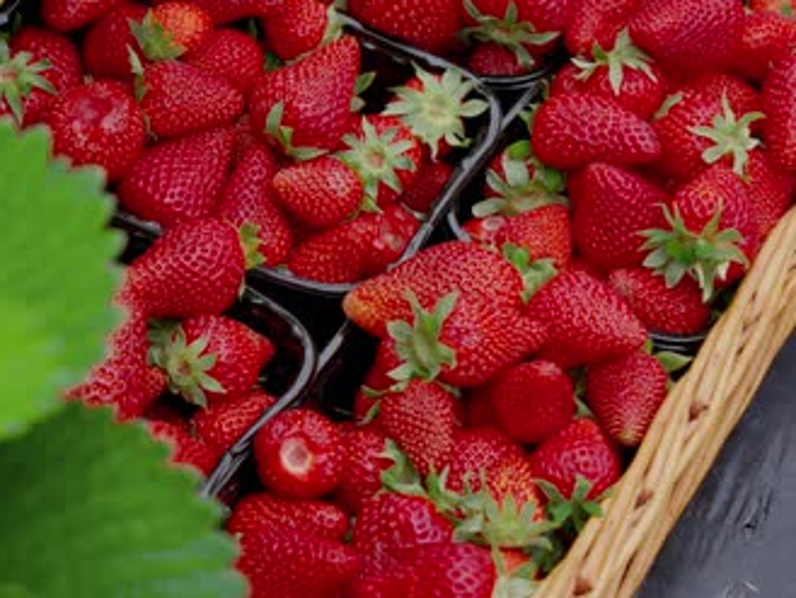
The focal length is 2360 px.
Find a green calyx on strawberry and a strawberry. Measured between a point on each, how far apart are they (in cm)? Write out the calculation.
Green calyx on strawberry: at (436, 107), depth ≈ 71.7 cm
Strawberry: at (434, 284), depth ≈ 66.9 cm
Offset across the image ≈ 5.3 cm
Depth offset = 71.7 - 66.9 = 4.8 cm
Total distance = √(offset across the image² + depth offset²) = √(5.3² + 4.8²) = 7.2 cm
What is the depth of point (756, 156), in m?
0.710
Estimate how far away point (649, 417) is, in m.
0.662
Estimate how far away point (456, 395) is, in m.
0.680
